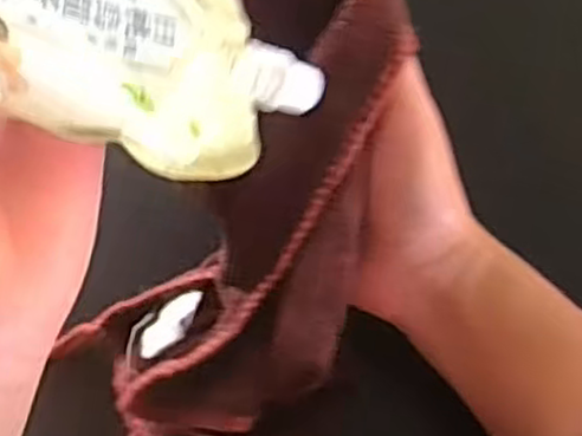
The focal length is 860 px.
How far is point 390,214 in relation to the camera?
0.307 m

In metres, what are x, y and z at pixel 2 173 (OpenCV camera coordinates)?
(-0.079, -0.013, 0.243)

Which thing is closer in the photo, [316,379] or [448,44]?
[316,379]

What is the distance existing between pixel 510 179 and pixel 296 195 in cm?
54.6

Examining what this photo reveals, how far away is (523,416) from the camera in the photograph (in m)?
0.292

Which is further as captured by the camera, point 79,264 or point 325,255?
point 325,255

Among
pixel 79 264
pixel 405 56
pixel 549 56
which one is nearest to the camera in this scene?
pixel 79 264

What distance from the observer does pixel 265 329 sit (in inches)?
11.90

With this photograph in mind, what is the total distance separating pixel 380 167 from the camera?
30.5 centimetres

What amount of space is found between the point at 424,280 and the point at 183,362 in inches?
3.52

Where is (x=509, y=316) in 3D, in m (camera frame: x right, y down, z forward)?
(0.076, 0.034, 0.298)

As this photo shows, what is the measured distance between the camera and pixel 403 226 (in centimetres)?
30.6

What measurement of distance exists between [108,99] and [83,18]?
0.090 ft

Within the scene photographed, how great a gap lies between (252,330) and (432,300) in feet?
0.212

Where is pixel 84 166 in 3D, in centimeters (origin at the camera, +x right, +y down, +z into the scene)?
(-6.0, -1.5, 25.5)

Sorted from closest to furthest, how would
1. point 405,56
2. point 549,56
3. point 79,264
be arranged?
1. point 79,264
2. point 405,56
3. point 549,56

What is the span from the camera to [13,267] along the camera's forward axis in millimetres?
227

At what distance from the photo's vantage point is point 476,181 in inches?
33.00

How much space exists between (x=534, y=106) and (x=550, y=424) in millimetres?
559

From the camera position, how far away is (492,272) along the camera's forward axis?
303 mm

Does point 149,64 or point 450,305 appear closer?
point 149,64

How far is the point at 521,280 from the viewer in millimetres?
300
